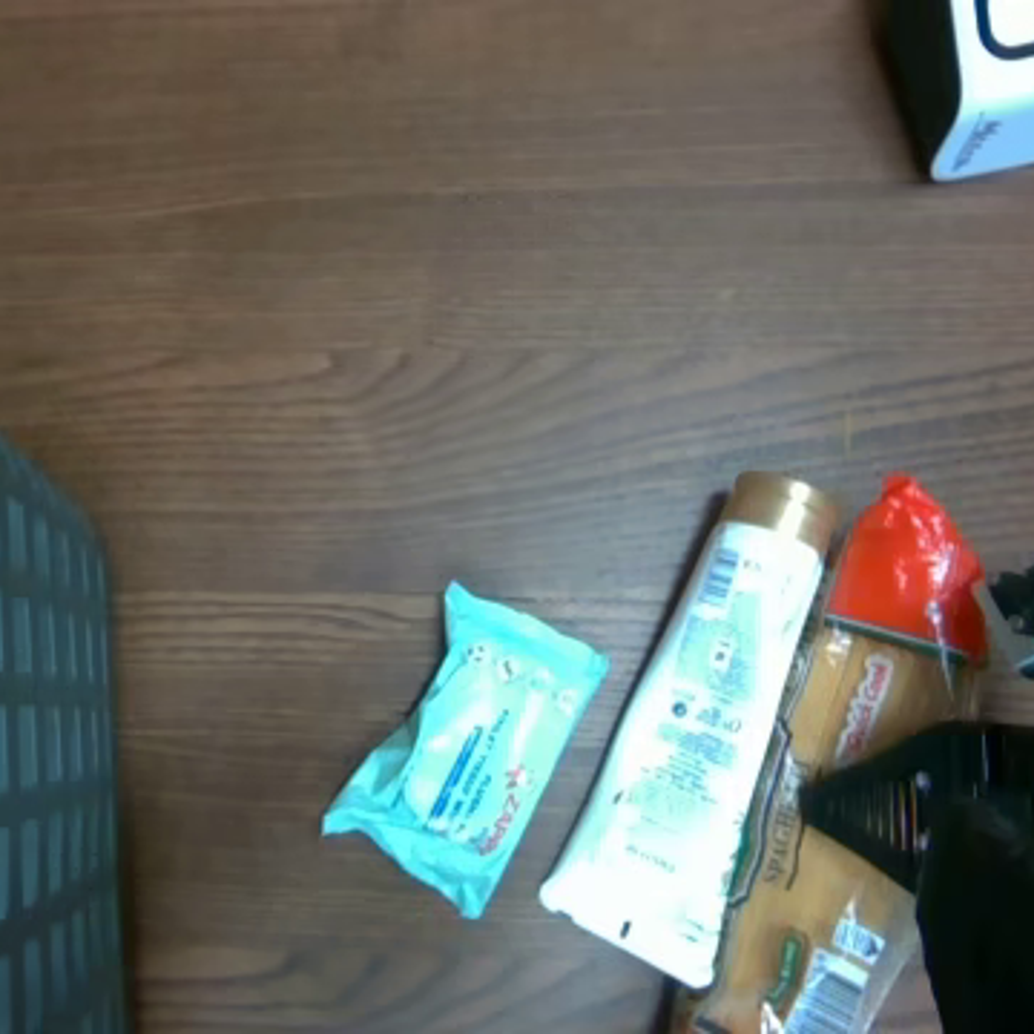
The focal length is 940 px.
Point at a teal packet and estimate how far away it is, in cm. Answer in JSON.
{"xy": [440, 794], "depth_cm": 39.9}
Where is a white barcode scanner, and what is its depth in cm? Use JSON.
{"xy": [1021, 70], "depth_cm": 41.5}
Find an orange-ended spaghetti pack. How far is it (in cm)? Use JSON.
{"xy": [822, 937], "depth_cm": 37.2}
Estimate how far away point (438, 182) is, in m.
0.49
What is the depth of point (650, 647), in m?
0.44
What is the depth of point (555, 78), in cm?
50.0
